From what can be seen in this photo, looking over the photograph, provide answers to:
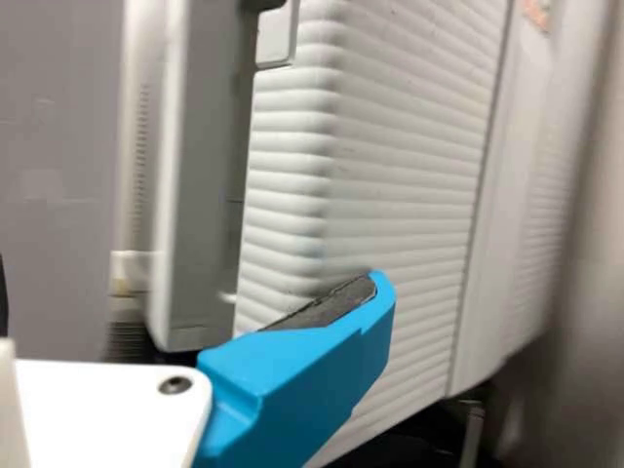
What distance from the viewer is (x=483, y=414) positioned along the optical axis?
0.378 metres
